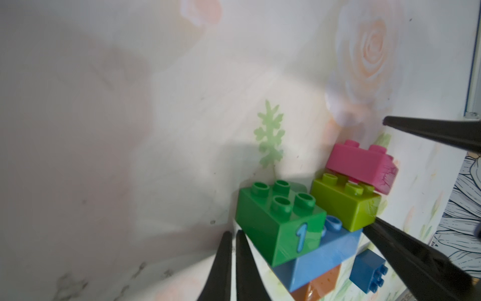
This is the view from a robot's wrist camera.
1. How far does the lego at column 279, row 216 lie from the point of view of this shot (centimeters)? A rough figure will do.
7 cm.
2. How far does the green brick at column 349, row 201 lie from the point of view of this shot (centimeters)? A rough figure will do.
10 cm.
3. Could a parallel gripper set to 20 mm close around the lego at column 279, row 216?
No.
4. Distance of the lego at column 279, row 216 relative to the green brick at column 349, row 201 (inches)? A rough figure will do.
2 in.
